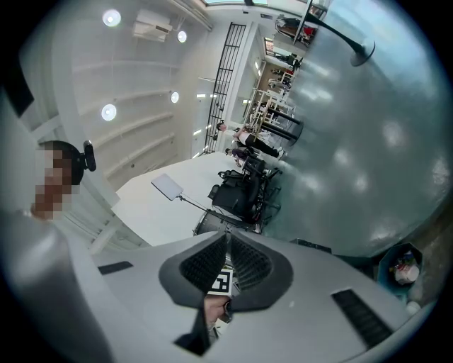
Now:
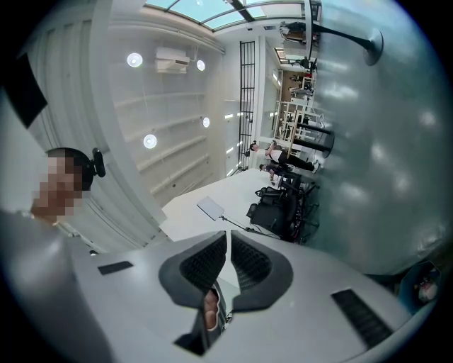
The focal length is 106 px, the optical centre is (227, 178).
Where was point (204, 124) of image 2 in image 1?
[173, 99]
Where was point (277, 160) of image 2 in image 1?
[243, 142]
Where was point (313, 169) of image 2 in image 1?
[278, 156]
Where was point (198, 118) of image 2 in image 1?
[167, 92]
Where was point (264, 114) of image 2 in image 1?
[237, 99]
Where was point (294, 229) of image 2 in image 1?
[256, 211]
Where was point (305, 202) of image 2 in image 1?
[267, 186]
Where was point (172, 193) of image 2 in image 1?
[130, 174]
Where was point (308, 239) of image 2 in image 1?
[269, 221]
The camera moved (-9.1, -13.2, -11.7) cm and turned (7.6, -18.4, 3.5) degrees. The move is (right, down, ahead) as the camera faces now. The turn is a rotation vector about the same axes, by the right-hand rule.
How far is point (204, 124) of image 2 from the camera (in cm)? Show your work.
Match in image 1: (173, 99)
Lens distortion: too large to triangulate
Estimated depth ≈ 537.9 cm
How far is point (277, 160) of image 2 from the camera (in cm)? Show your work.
Match in image 1: (243, 142)
Lens distortion: small
Corrected for the turn = (243, 142) rotated by (-7.6, 18.4, -3.5) degrees = (278, 152)
Parallax in y = 152 − 160 = -8 px, too small to triangulate
Estimated depth ≈ 242.9 cm
